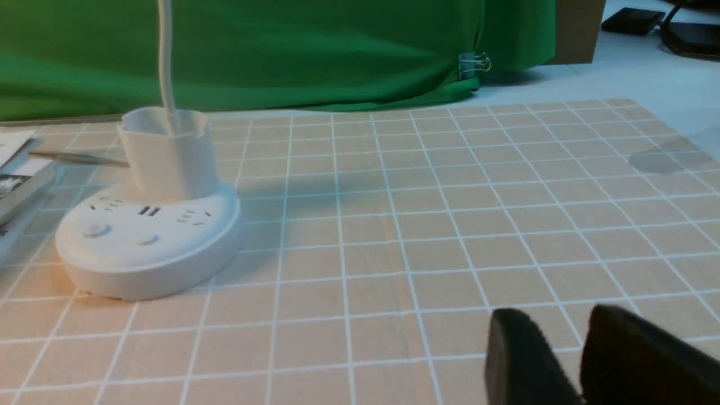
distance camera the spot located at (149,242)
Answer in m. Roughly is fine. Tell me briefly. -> The spot located at (149,242) sits about 0.36 m away.
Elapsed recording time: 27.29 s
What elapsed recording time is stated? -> 27.29 s
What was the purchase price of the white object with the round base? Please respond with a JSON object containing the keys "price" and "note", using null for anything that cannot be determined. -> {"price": null, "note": "The price cannot be determined from the photo."}
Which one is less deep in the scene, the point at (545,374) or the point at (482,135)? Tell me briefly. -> The point at (545,374) is nearer.
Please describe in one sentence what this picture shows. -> A white device with a round base and a thin upright stem stands on a beige surface marked with a white grid, with green fabric behind it and dark gripper fingers at the lower edge.
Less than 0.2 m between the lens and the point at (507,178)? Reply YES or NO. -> NO
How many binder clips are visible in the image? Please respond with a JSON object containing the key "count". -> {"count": 1}
